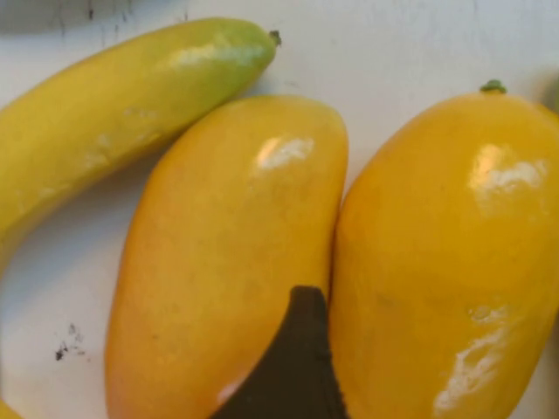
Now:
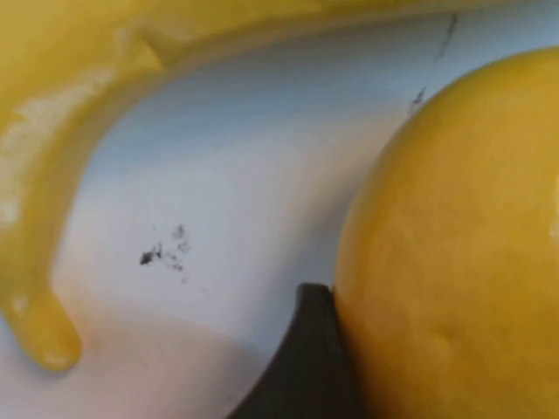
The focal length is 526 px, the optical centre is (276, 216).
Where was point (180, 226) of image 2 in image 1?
[71, 325]
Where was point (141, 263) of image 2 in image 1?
[57, 359]
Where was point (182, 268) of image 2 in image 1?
[84, 352]
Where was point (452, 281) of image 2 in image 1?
[144, 311]
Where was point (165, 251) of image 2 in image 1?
[69, 346]
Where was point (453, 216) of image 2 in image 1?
[136, 276]
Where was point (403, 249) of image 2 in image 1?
[124, 302]
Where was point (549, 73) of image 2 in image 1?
[162, 180]
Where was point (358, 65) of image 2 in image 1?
[129, 181]
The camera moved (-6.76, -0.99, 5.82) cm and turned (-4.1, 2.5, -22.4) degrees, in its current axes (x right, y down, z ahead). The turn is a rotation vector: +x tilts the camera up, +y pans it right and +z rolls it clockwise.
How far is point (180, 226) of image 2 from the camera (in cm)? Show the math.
In image 1: (71, 325)
Lens distortion: small
Without the rotation = (71, 325) rotated by (4.1, -2.5, 22.4) degrees = (27, 197)
Shift in x = 27 - 180 = -153 px
Pixels from centre = 27 - 276 = -249 px
Depth = (focal length · move right - pixels from centre · move ahead) / shift = (526 · (-6.76) - (-249) · 5.82) / (-153) = (-3555.76 - (-1449.18)) / (-153) = -2106.58 / (-153) = 13.8 cm
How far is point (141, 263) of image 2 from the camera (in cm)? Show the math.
In image 1: (57, 359)
Lens distortion: small
Without the rotation = (57, 359) rotated by (4.1, -2.5, 22.4) degrees = (1, 224)
Shift in x = 1 - 141 = -140 px
Pixels from centre = 1 - 276 = -275 px
Depth = (focal length · move right - pixels from centre · move ahead) / shift = (526 · (-6.76) - (-275) · 5.82) / (-140) = (-3555.76 - (-1600.5)) / (-140) = -1955.26 / (-140) = 14.0 cm
